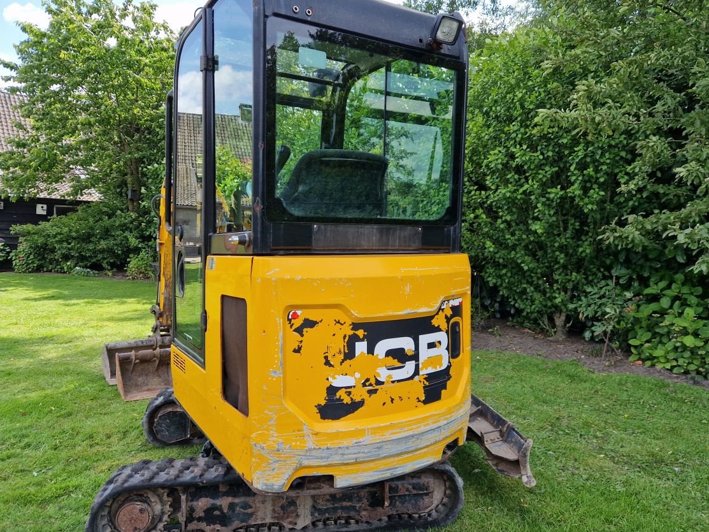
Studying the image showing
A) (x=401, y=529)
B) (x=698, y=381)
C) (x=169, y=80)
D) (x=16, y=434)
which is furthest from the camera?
(x=169, y=80)

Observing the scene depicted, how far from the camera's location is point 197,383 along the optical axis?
8.14 feet

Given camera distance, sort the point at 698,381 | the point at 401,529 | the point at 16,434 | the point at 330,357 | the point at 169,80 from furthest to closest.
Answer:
the point at 169,80 → the point at 698,381 → the point at 16,434 → the point at 401,529 → the point at 330,357

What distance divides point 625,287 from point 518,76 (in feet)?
8.97

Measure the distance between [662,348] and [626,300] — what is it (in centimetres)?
61

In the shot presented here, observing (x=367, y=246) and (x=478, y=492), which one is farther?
(x=478, y=492)

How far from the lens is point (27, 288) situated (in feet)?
38.2

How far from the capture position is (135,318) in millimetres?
8339

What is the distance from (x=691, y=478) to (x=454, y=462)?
4.86ft

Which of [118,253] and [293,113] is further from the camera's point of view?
[118,253]

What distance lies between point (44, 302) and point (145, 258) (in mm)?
4658

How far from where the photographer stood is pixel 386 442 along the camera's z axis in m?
2.08

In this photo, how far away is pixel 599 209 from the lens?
17.8 feet

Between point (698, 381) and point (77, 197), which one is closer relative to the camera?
point (698, 381)

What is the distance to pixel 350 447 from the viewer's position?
202 cm

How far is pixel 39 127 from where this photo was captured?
14.3 meters

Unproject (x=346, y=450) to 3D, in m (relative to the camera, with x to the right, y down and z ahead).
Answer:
(-0.03, 0.76, 2.01)

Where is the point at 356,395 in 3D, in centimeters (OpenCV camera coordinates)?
(1, 54, 202)

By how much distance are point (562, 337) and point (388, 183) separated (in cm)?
485

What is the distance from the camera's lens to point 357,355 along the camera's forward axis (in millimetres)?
2003

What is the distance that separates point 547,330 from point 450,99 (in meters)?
4.86

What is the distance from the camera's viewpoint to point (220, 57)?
7.33 feet

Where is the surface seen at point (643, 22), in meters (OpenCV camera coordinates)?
(2.70, -2.28, 4.55)
